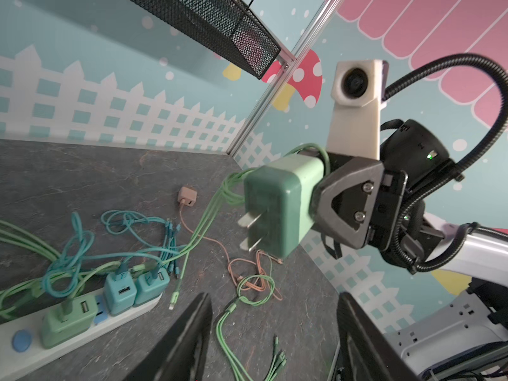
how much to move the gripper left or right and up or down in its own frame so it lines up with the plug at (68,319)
Left by 216 mm; down by 135 mm
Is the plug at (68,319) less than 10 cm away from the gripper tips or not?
No
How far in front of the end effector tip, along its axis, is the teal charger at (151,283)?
About 151 mm
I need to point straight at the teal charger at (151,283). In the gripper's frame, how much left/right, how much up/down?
Left by 169 mm; down by 165 mm
